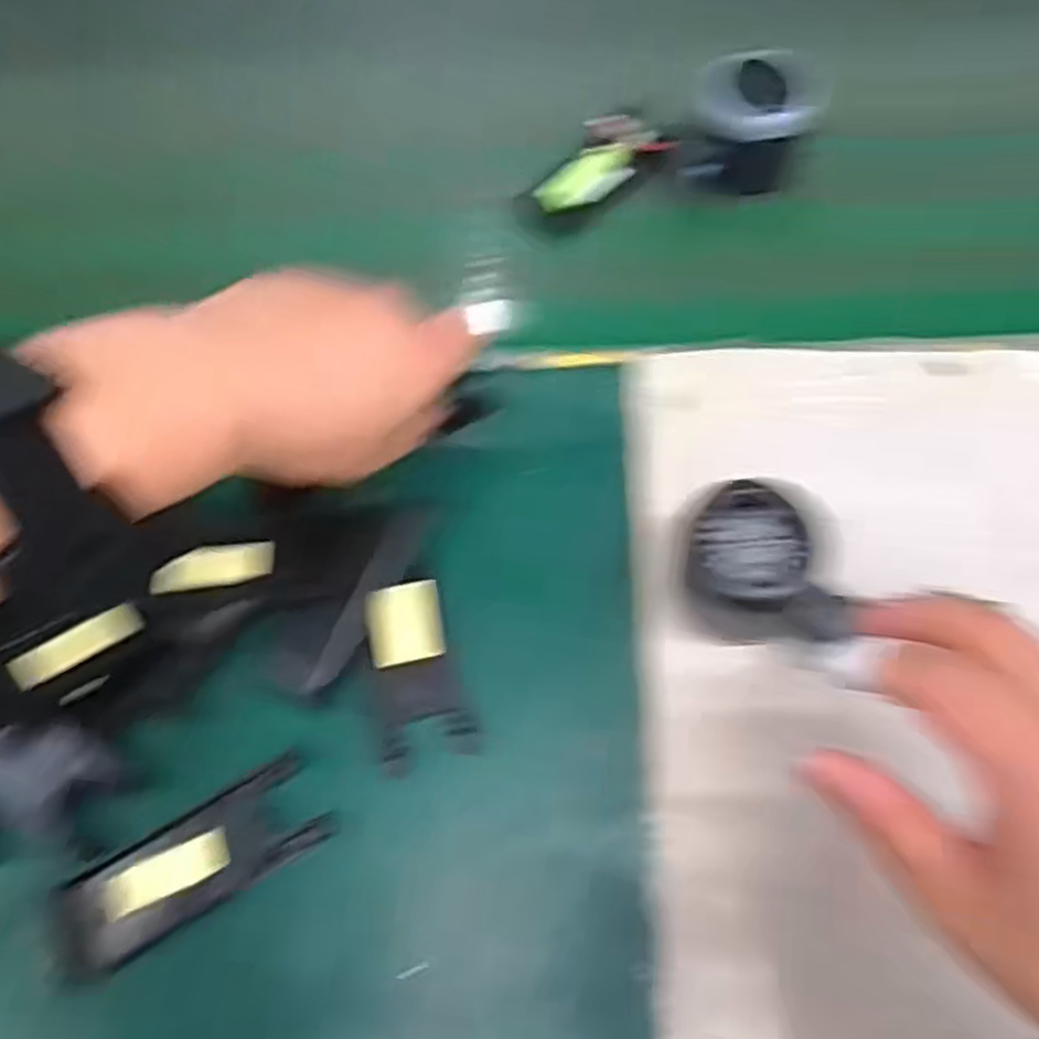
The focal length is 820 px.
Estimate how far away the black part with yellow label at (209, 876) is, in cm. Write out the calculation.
Edges: (62, 972), (330, 814)
True span ≈ 12.2 cm
Span in pixels = √((330 - 62)² + (972 - 814)²) = 311 px
Distance from the camera = focal length · true span / span in pixels = 820 · 12.2 / 311 = 32.2 cm
